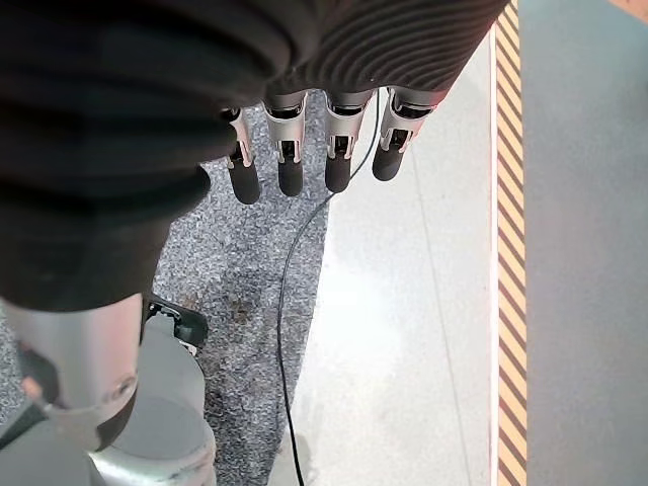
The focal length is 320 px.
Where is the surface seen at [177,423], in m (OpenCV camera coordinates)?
(-0.082, 0.101, 0.198)

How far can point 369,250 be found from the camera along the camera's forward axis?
2.135 ft

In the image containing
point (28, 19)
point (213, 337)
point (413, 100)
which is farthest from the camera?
point (213, 337)

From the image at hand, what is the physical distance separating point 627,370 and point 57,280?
1211mm

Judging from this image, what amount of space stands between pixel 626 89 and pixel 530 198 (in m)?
0.67

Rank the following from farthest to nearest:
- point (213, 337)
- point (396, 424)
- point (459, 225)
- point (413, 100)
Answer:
point (459, 225) → point (396, 424) → point (213, 337) → point (413, 100)

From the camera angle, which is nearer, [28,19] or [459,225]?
[28,19]

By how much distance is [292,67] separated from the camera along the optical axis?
0.08m

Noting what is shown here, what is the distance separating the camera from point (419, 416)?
25.15 inches

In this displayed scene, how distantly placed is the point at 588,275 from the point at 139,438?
1.08m

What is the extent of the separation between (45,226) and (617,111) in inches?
58.79

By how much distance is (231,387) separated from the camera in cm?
52.2

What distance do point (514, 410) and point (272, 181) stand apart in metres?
0.72

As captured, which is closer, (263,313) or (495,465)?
(263,313)

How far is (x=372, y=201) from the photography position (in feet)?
2.21

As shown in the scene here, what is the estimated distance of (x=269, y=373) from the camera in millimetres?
545

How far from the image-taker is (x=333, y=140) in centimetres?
16.8

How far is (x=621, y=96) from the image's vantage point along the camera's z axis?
103.7 centimetres

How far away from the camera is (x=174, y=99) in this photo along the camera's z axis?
0.05 metres

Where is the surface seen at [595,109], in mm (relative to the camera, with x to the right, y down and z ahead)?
(892, -469, 990)

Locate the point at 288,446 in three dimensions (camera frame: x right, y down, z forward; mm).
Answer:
(-38, 318, 547)

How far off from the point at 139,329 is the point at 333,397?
22.36 inches
